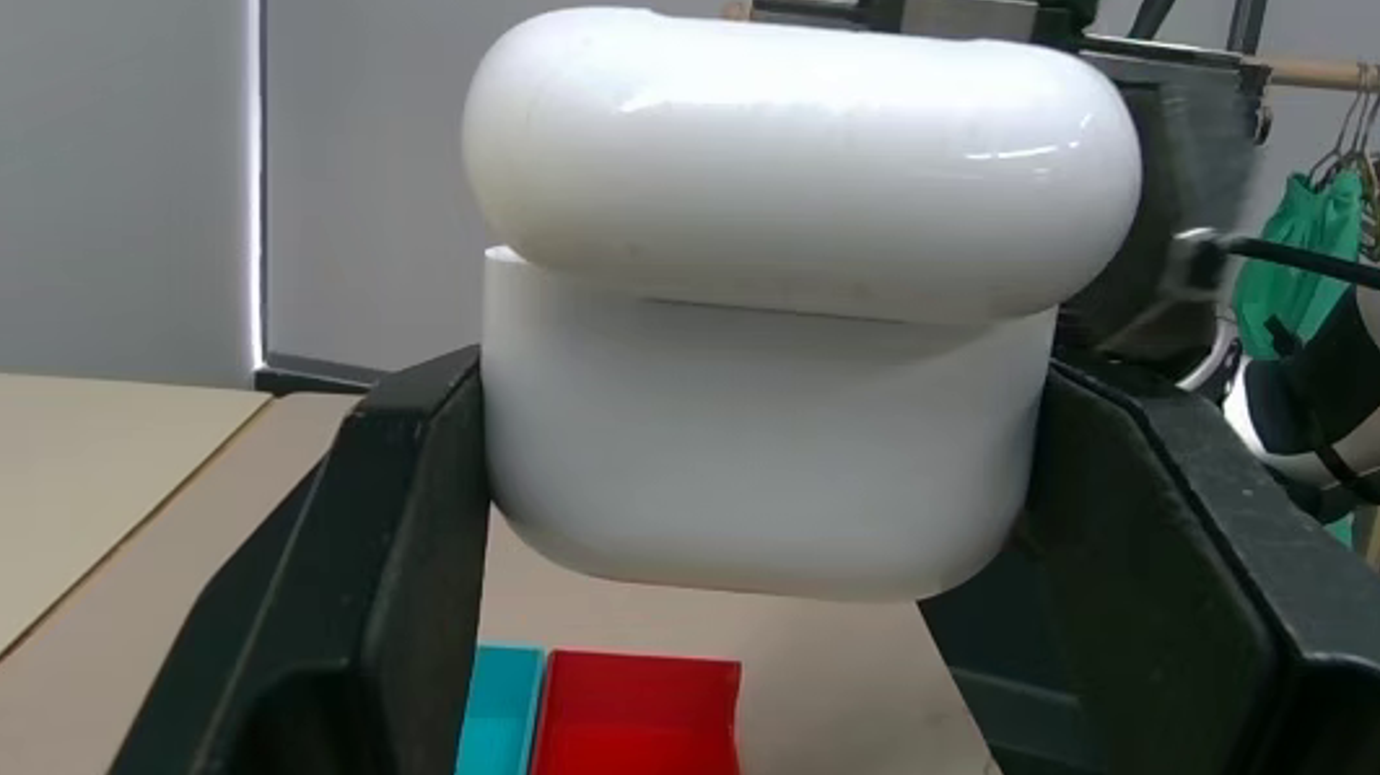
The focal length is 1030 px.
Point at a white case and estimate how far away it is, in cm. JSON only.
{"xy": [766, 296], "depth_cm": 7.9}
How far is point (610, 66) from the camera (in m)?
0.07
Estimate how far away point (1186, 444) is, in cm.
7.3
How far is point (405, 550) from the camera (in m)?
0.07
